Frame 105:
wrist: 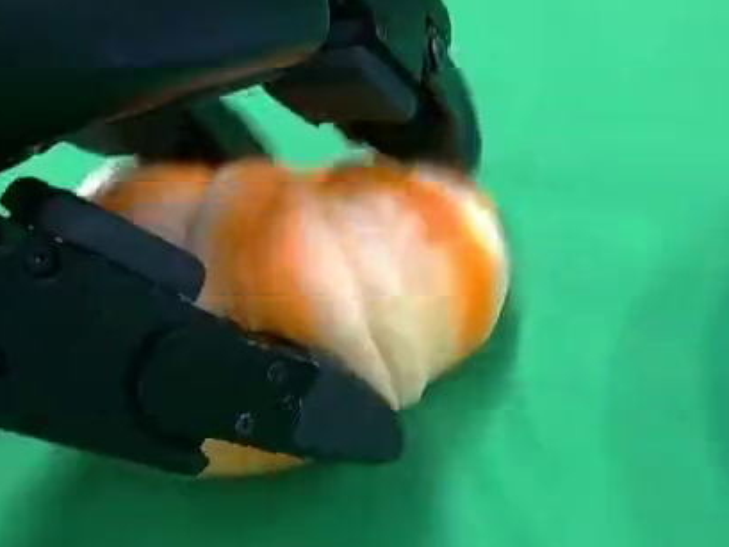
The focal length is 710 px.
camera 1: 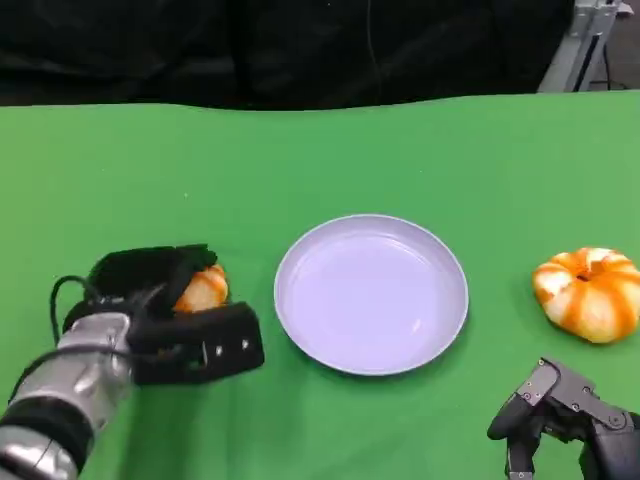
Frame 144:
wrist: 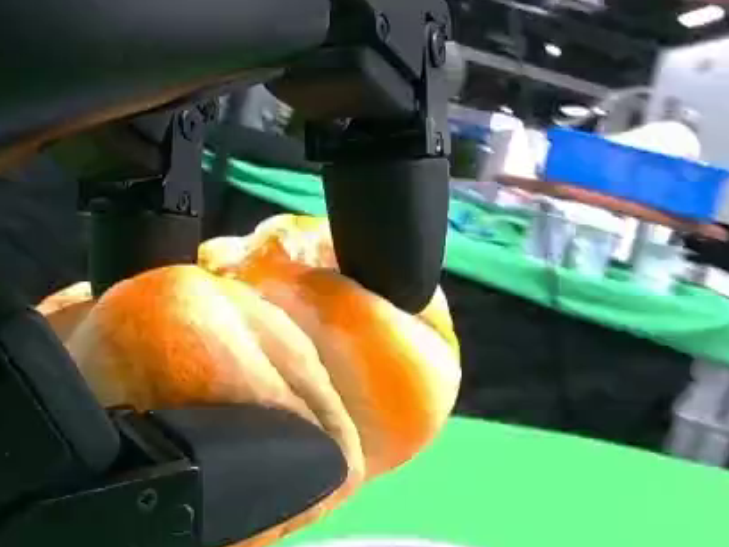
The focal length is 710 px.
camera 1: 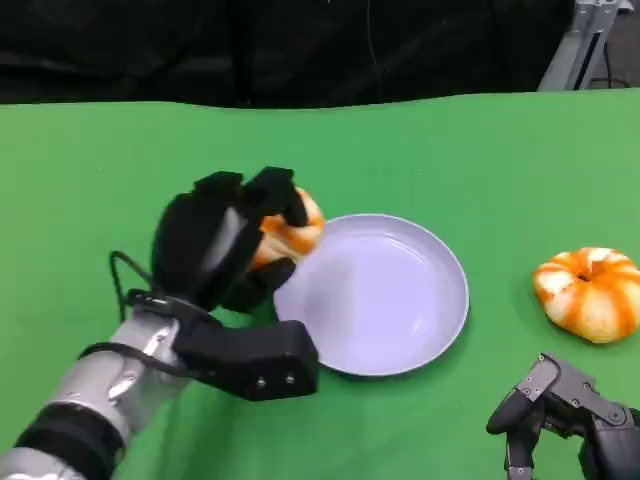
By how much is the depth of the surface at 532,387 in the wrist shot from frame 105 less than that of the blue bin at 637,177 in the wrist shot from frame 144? 74.1 centimeters
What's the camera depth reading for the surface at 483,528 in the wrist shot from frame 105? about 12.5 centimeters
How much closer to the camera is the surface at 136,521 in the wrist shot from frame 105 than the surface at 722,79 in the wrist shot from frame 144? 116.3 centimeters
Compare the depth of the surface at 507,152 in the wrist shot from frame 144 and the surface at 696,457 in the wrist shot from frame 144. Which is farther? the surface at 507,152 in the wrist shot from frame 144
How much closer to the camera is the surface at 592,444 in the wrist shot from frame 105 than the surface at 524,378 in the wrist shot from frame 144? 69.3 centimeters
